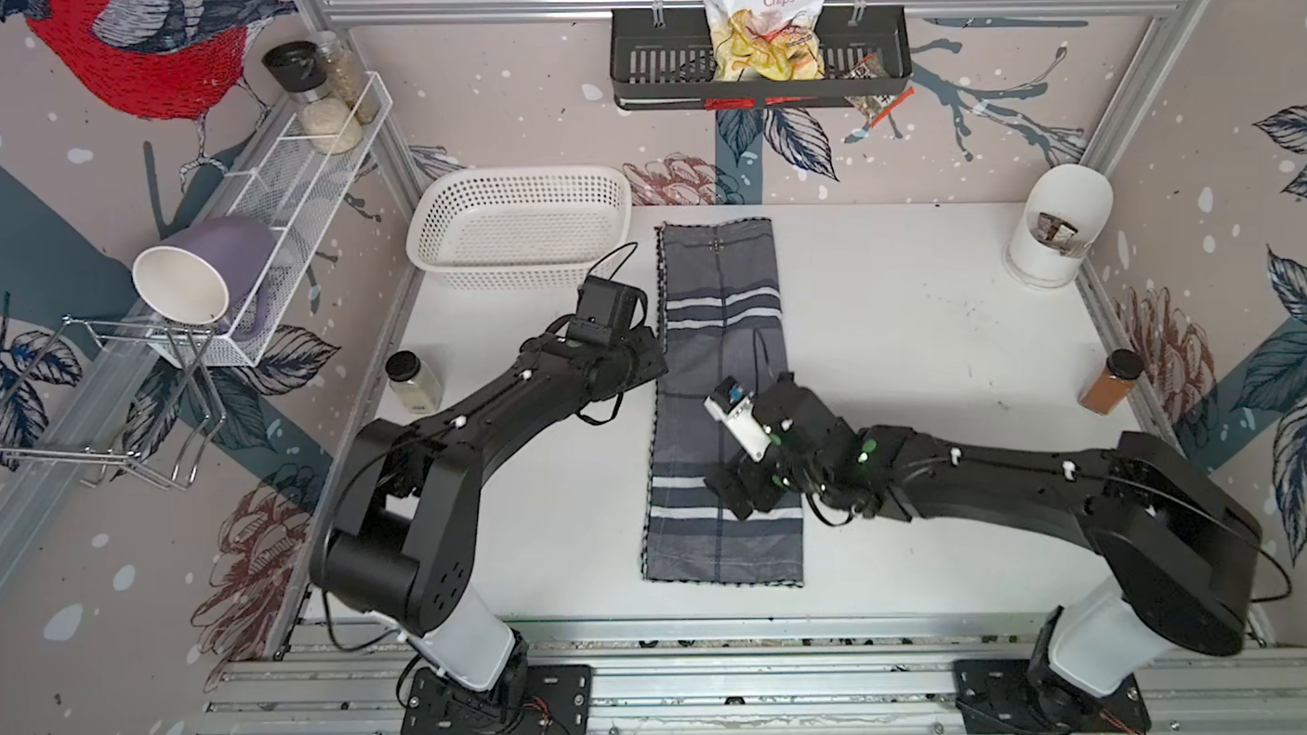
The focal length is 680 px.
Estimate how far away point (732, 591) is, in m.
0.820
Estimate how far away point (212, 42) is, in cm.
78.1
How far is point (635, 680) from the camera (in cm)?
77.3
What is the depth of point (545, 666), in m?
0.767
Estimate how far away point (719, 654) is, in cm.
79.6
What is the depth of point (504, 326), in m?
1.097
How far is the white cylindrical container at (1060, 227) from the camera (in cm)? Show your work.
Endpoints: (1035, 287), (1085, 167)
Real size ≈ 20.1 cm
Size in pixels = √((1085 - 1035)² + (287 - 167)²) = 130 px
Distance = focal length · real size / size in pixels = 680 · 20.1 / 130 = 105.1 cm
